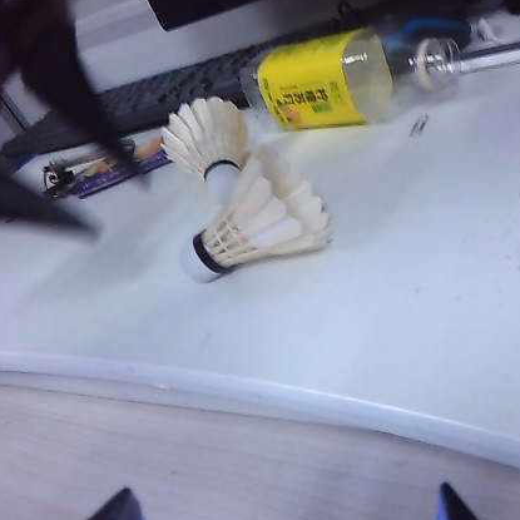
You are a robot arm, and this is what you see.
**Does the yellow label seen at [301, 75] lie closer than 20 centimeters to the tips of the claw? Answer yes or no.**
no

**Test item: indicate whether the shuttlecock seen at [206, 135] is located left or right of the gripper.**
Looks like left.

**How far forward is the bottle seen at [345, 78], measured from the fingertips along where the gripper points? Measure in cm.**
Something like 34.8 centimeters.

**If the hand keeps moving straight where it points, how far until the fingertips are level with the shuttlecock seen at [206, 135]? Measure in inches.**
Approx. 13.5 inches.

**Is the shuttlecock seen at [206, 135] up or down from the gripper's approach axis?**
Shift down.

